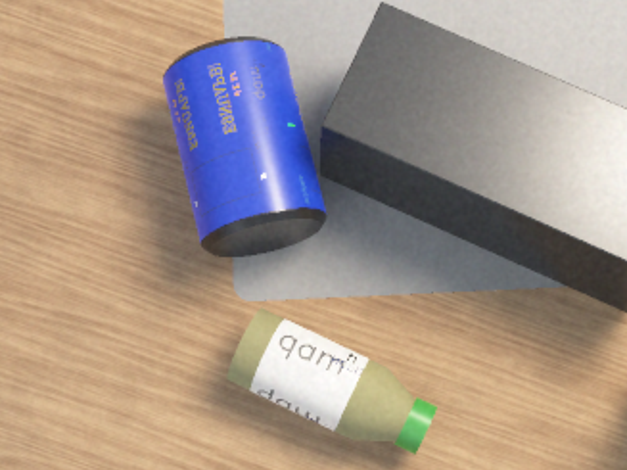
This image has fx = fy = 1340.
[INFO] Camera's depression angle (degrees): 75
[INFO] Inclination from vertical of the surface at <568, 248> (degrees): 0
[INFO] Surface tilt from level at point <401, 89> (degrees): 0
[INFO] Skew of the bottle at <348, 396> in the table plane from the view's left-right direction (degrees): 26
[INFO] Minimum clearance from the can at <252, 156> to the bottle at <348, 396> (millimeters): 36
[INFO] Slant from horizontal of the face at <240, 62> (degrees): 14
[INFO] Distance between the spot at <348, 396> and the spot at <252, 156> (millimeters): 143
